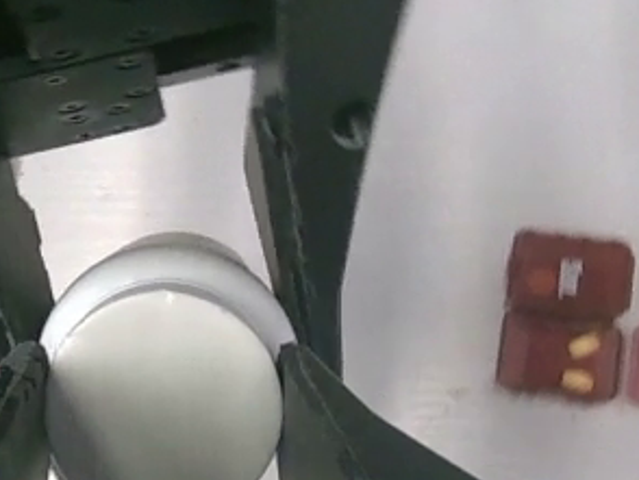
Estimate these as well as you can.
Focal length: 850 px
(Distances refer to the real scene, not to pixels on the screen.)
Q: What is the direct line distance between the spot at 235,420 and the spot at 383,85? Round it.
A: 6 cm.
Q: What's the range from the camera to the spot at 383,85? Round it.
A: 14 cm.
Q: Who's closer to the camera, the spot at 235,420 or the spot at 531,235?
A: The spot at 235,420.
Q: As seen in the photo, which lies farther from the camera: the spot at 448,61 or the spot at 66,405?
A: The spot at 448,61.
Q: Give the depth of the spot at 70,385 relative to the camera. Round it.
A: 13 cm.
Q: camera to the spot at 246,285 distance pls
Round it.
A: 15 cm.
